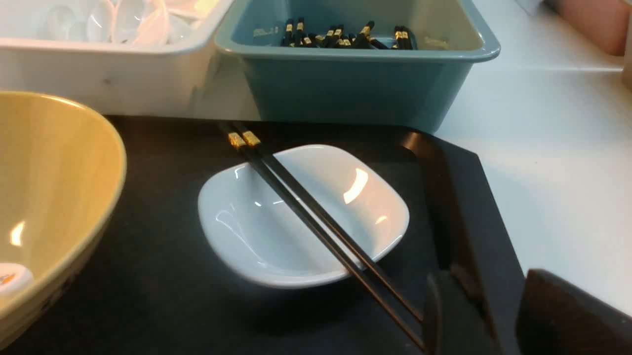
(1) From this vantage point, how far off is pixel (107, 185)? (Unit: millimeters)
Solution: About 249 mm.
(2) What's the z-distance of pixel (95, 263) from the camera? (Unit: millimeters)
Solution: About 292 mm.
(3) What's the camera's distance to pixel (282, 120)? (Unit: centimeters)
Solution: About 41.2 cm.
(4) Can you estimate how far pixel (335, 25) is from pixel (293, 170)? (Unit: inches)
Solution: About 13.4 in.
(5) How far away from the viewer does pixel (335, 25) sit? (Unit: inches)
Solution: About 23.6 in.
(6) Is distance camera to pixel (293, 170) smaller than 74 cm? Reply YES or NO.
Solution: YES.
